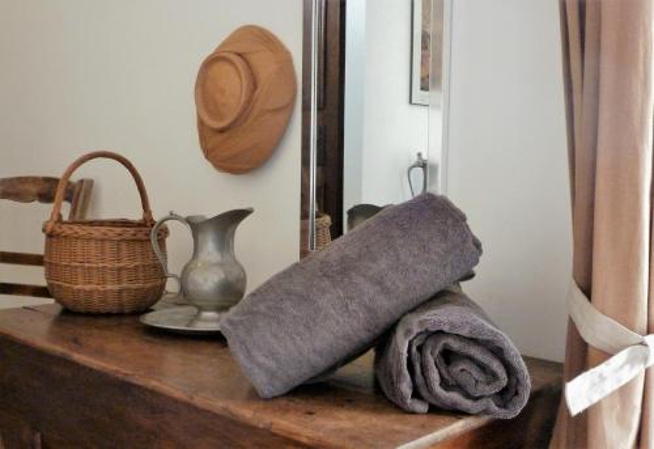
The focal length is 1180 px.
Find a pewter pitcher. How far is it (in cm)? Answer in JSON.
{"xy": [209, 263], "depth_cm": 247.4}
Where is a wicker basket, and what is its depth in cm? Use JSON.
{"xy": [102, 255], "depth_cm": 261.9}
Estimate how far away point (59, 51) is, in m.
3.54
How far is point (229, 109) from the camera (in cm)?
281.3
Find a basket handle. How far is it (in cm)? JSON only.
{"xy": [76, 166], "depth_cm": 272.3}
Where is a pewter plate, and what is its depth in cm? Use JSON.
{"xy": [179, 321], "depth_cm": 248.9}
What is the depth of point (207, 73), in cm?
287.7
